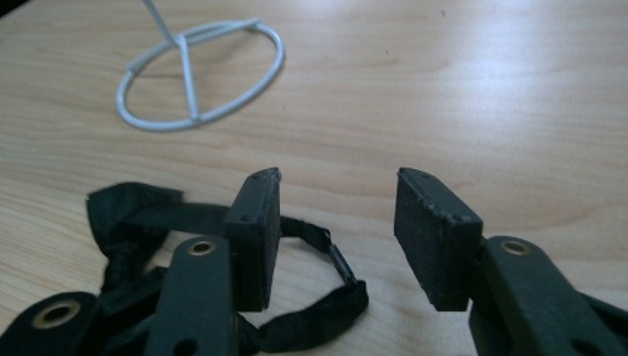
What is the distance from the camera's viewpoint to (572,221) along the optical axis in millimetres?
131

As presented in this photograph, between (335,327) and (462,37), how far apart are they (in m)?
0.204

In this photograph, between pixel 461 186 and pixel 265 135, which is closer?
pixel 461 186

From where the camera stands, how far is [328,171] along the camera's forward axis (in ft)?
0.560

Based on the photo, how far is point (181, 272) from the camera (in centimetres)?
6.2

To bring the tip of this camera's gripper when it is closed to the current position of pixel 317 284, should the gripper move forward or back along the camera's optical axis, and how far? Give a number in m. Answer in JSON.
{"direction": "forward", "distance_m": 0.023}

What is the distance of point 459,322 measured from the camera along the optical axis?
0.383 ft

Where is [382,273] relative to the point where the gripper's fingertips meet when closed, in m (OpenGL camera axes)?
(0.020, -0.033, -0.020)

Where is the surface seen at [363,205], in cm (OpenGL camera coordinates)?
(2.4, -1.3, -15.4)

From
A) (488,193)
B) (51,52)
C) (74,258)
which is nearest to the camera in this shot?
(488,193)

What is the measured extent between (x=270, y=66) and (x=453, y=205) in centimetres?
20.2

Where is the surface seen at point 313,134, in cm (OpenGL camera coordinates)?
(0.0, 2.5, -19.0)

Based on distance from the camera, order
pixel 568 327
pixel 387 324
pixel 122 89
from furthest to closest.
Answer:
pixel 122 89, pixel 387 324, pixel 568 327

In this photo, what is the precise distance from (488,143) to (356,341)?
115 mm

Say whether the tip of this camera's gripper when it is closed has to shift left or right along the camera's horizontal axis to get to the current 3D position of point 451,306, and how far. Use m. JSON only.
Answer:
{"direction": "right", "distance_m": 0.023}

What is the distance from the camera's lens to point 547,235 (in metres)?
0.130

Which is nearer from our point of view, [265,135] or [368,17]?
[265,135]

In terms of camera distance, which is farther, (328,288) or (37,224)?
(37,224)

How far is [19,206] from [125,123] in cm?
8.1

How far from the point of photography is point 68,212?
0.617 ft

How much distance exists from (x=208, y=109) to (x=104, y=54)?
0.175 m

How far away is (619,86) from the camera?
0.169 metres

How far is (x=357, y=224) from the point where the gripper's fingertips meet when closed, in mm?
41

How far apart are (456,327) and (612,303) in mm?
54

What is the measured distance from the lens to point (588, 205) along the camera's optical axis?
0.134 metres

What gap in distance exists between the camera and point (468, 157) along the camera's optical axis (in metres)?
0.159

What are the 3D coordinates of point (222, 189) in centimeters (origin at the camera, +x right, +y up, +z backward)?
(-5.0, -0.6, -17.7)
